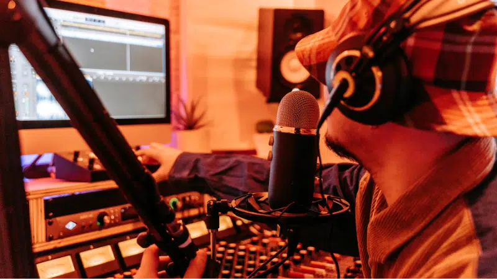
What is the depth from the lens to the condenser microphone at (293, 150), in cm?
60.2
